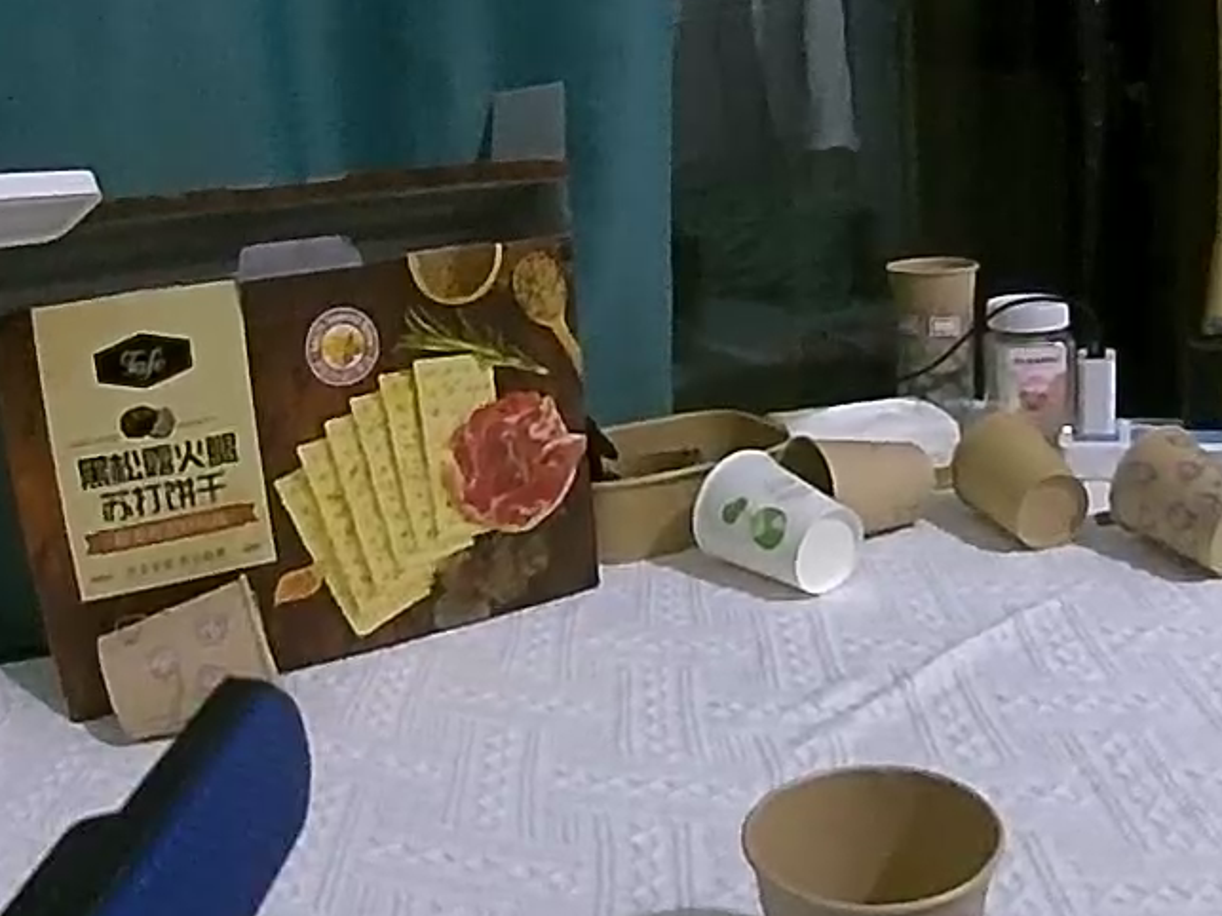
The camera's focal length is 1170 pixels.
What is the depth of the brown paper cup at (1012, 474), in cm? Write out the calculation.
Actual size ≈ 9.9 cm
Edge pixels: (966, 428), (1072, 534)
Apparent size = √((1072 - 966)² + (534 - 428)²) = 150 px
Depth = focal length × actual size / apparent size = 1170 × 9.9 / 150 = 77.2 cm
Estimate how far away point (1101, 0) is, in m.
1.345
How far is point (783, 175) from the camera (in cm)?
167.9
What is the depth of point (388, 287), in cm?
59.3
